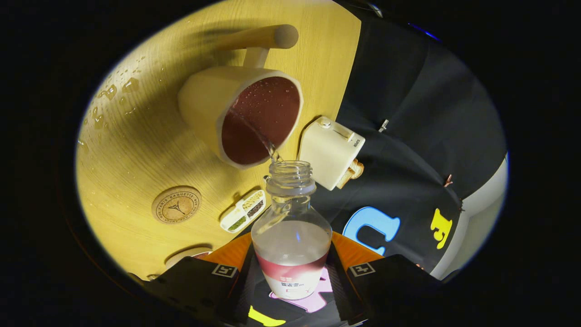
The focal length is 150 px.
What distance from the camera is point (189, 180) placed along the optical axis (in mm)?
185

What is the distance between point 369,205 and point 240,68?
0.78m

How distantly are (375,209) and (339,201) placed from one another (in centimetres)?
21.0

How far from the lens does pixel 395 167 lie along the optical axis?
2.660ft

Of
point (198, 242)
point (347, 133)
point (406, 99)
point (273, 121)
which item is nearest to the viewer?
point (273, 121)

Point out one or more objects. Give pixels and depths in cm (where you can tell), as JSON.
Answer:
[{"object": "clear uncapped bottle", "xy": [291, 235]}, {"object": "round cork coaster", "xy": [176, 204], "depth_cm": 17.5}, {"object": "cream toaster-like box", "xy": [331, 152], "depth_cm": 37.6}, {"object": "mug handle", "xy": [261, 41]}, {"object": "small divided white tray", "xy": [242, 211], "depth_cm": 36.5}, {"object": "yellow wooden table", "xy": [135, 150]}]

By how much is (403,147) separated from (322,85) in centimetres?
92.3

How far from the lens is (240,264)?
0.247 feet

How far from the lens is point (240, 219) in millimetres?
376

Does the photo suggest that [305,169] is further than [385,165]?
No

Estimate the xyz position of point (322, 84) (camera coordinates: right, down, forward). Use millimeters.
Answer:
(77, -267, 341)

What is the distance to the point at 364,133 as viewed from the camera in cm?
94.5

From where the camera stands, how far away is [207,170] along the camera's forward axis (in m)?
0.21

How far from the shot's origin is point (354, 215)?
638mm

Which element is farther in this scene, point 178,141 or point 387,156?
point 387,156

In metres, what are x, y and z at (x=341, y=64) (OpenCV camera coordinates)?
(0.151, -0.385, 0.340)

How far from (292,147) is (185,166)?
319mm

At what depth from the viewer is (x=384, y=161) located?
0.83 metres
